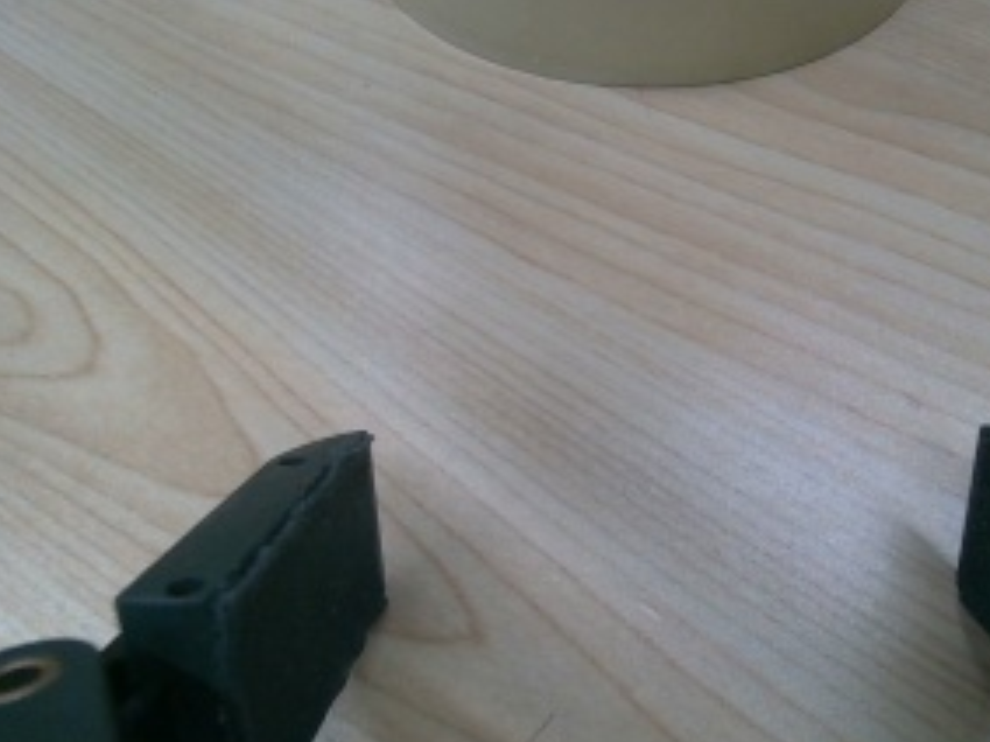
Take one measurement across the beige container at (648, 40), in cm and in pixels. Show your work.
True span ≈ 8.2 cm
Opposite edges: (449, 42), (851, 42)
Span in pixels = 851 - 449 = 402 px
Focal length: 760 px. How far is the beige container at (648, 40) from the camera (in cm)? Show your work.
Depth = focal length × true span / span in pixels = 760 × 8.2 / 402 = 15.5 cm
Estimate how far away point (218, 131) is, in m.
0.144
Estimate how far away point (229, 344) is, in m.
0.120
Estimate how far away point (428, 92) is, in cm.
14.9
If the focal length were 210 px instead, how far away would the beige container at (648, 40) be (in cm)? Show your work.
Depth = focal length × true span / span in pixels = 210 × 8.2 / 402 = 4.3 cm
